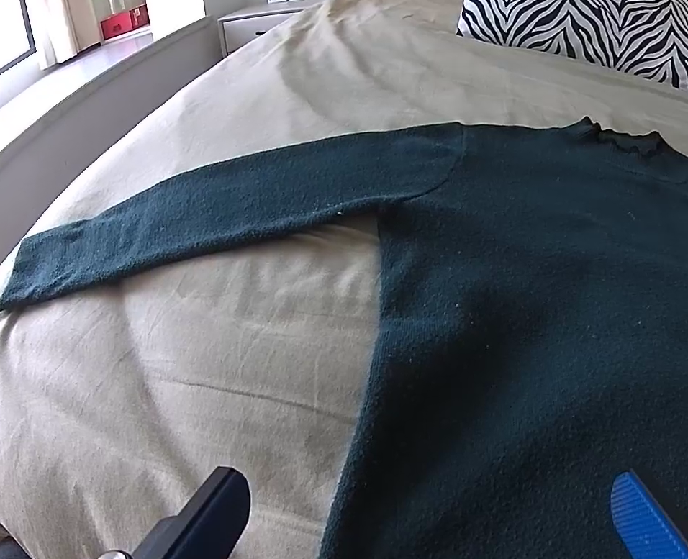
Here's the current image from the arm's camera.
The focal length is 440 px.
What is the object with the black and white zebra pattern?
A pillow or cushion
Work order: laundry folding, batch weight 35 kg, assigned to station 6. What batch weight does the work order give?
The work order gives a batch weight of 35 kg.
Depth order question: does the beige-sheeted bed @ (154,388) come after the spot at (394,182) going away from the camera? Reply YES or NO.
NO
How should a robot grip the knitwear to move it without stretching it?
Gently, supporting its weight
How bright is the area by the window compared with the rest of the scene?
The window area is much brighter, looking washed out in places.
